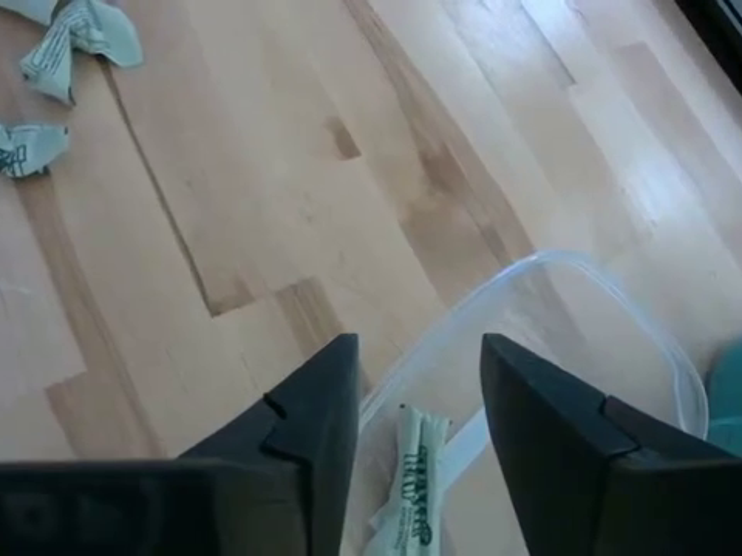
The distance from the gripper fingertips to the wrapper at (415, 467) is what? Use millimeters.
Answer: ~87 mm
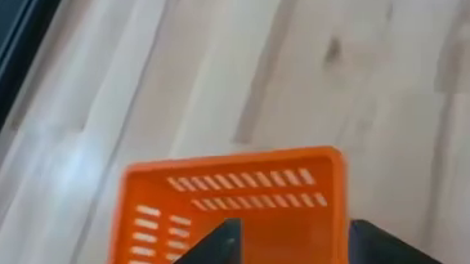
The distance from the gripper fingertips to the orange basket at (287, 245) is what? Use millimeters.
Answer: ~113 mm
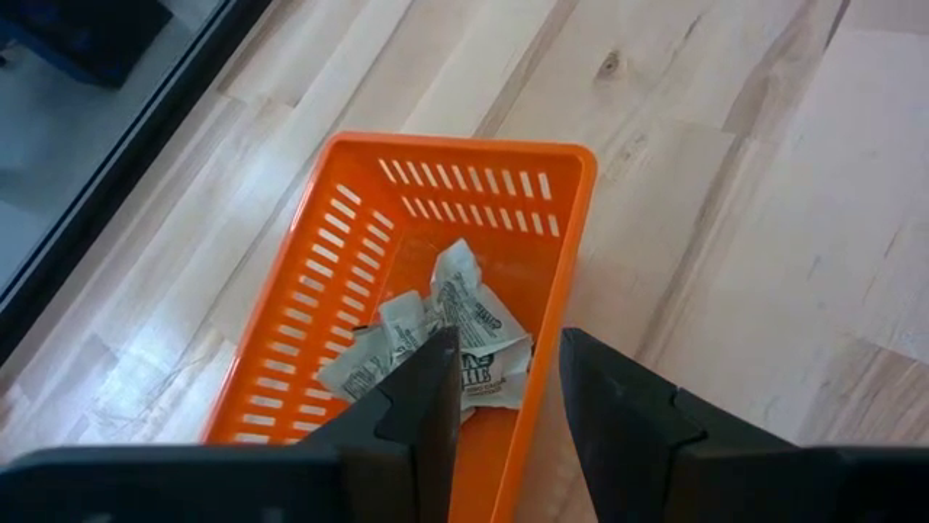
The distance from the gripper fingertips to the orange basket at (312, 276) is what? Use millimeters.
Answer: ~112 mm
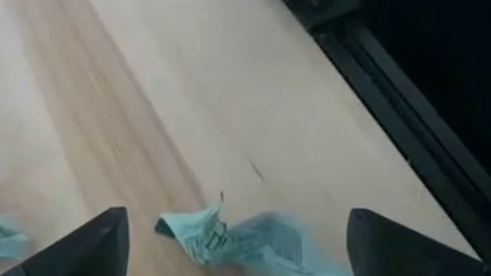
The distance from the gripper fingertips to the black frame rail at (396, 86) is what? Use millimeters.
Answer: ~85 mm
